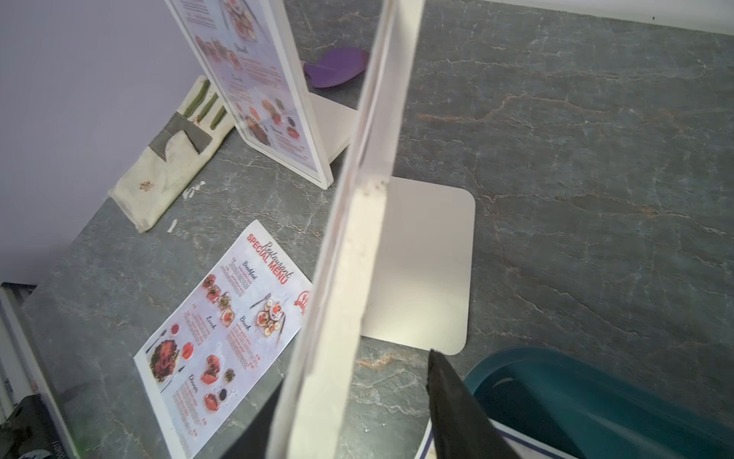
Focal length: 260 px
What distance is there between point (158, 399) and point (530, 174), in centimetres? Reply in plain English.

It comes to 45.3 cm.

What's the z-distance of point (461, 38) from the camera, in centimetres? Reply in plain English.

34.0 cm or so.

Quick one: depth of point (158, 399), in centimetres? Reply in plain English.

It's about 28.0 cm away.

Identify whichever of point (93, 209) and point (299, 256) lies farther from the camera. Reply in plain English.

The farther one is point (93, 209).

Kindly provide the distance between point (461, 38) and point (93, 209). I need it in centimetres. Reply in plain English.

I'd say 63.7 cm.

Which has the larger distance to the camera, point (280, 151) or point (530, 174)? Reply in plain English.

point (280, 151)

